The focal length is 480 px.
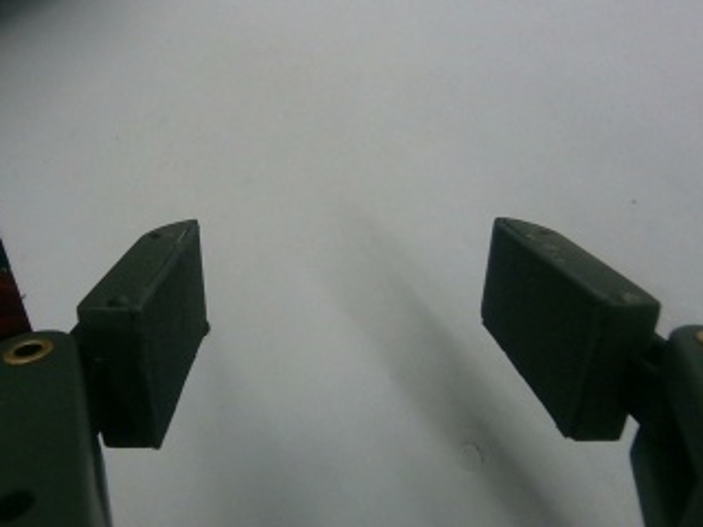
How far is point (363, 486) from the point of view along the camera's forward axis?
0.432 ft

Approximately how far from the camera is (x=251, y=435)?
144 millimetres

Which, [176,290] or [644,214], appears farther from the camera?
[644,214]

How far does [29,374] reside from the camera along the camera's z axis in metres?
0.063

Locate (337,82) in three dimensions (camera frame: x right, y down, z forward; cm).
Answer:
(-0.6, -7.7, 20.2)

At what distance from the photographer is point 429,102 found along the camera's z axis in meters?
0.187

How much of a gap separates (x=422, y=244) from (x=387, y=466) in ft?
0.228

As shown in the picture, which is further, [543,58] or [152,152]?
[152,152]

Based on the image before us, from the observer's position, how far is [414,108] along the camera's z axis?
187 millimetres

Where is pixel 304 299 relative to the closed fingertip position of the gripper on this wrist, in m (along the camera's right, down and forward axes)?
(-0.015, 0.006, 0.048)

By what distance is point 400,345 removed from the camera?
14.7 cm

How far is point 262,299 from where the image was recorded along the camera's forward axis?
164 millimetres

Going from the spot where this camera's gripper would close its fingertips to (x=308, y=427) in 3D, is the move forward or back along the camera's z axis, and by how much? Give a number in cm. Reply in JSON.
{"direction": "forward", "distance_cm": 2.9}

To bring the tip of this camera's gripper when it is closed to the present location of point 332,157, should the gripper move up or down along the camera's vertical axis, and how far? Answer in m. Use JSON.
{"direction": "up", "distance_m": 0.048}

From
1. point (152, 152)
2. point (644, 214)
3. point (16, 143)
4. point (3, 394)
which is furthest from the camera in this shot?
point (16, 143)

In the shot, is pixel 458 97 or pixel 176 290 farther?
pixel 458 97

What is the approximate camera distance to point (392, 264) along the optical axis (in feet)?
0.524

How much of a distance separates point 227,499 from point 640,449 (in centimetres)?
10.9

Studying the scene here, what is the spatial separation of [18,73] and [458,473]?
12.16 inches

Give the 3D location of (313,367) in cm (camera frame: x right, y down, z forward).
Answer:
(-1.2, 3.3, 15.0)

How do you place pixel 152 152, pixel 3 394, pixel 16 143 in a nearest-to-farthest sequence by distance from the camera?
pixel 3 394, pixel 152 152, pixel 16 143

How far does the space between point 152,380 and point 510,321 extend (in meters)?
0.069

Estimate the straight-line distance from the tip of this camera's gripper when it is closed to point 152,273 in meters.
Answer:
0.047

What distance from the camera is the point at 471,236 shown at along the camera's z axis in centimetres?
15.8

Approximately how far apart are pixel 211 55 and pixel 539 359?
21.0 centimetres

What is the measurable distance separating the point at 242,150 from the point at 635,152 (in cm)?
14.1

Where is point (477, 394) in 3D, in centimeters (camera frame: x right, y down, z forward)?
(3.5, 3.7, 13.7)
